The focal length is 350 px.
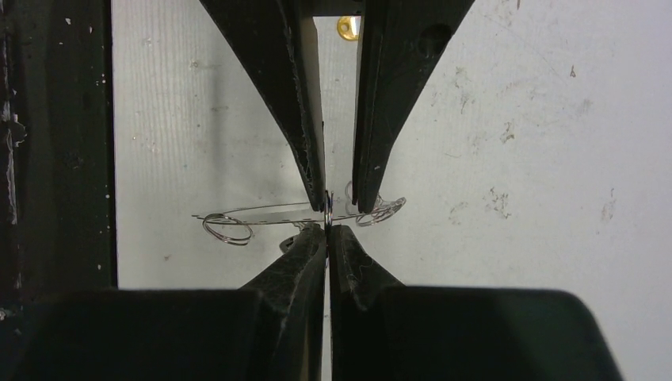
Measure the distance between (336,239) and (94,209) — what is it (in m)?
0.239

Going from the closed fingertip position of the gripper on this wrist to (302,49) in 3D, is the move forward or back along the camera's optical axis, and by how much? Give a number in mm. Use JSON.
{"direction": "back", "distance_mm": 63}

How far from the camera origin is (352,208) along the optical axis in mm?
313

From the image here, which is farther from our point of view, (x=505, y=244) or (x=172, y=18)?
(x=505, y=244)

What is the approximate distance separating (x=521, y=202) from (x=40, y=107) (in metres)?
0.429

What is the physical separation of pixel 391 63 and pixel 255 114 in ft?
0.699

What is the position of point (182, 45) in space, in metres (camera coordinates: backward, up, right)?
(-0.265, 0.112, -0.117)

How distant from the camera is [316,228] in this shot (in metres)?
0.133

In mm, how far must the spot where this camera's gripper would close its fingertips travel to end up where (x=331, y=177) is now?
159

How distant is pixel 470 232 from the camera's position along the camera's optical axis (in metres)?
0.345

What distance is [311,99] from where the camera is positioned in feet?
0.329

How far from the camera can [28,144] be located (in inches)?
9.81

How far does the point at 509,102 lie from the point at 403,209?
14.9 centimetres

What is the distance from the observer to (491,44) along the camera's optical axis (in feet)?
1.057

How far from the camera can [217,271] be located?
0.294 metres

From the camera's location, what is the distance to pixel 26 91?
0.803ft

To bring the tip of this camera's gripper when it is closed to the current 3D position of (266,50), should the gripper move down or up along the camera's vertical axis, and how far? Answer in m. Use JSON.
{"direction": "up", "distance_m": 0.053}

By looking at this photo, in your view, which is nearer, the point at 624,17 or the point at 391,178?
the point at 391,178

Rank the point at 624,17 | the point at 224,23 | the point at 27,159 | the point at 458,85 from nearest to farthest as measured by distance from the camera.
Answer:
the point at 224,23, the point at 27,159, the point at 458,85, the point at 624,17

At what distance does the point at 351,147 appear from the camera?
30.6 centimetres

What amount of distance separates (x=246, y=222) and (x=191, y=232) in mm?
45

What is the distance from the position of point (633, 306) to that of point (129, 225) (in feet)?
1.820

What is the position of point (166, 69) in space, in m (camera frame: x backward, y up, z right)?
(-0.265, 0.093, -0.129)

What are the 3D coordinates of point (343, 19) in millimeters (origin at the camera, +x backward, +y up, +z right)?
(-288, 143, 8)

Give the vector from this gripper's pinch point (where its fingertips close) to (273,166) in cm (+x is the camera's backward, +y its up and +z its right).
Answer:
(-14.3, 3.8, -4.8)

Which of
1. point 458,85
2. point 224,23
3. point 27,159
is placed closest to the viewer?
point 224,23

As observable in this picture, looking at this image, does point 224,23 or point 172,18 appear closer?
point 224,23
